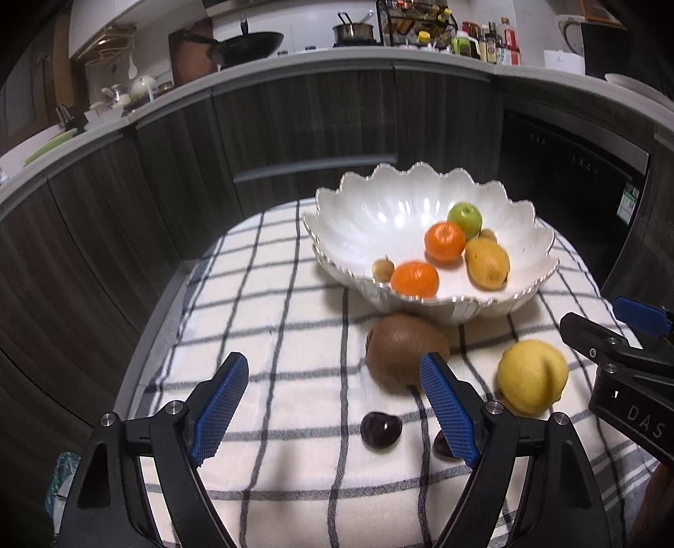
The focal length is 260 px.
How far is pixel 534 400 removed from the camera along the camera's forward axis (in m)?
0.13

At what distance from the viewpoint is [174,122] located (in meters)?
0.64

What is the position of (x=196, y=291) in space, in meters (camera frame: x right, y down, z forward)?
(-0.174, 0.006, 0.297)

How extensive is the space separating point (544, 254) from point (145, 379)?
1112 mm

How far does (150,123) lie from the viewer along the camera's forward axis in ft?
2.04

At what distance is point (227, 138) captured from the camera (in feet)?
2.38

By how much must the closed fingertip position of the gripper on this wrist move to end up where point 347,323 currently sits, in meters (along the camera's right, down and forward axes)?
(0.013, 0.000, 0.112)

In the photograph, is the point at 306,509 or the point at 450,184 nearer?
the point at 306,509

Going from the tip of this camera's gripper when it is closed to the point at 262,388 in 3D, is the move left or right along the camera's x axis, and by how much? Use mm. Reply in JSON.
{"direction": "left", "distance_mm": 59}

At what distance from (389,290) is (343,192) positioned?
204 millimetres

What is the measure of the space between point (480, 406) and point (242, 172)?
0.95m

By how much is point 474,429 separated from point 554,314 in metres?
0.25

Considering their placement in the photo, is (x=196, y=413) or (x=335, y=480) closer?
(x=196, y=413)

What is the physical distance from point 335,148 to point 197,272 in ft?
2.16

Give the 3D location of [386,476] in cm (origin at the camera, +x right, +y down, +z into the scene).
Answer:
(3.5, 12.8, 13.8)

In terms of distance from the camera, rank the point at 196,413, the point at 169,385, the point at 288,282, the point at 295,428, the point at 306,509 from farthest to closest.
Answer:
the point at 288,282 → the point at 169,385 → the point at 295,428 → the point at 306,509 → the point at 196,413

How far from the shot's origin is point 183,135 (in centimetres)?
68.5

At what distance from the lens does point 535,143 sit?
0.51 meters

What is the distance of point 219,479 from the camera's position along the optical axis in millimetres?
138

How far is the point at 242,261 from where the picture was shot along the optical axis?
33.3 cm

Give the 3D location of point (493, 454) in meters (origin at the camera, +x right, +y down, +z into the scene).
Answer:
(0.044, 0.046, 0.050)

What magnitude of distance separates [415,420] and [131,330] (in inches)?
37.39

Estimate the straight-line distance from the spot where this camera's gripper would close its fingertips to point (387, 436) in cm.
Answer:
7.3

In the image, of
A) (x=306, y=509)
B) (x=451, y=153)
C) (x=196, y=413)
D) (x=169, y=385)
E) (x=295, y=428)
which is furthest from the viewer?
(x=451, y=153)

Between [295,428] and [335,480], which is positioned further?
[295,428]

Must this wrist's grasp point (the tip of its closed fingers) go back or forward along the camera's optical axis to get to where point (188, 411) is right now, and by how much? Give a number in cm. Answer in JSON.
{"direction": "back", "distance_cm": 6.4}

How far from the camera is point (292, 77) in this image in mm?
599
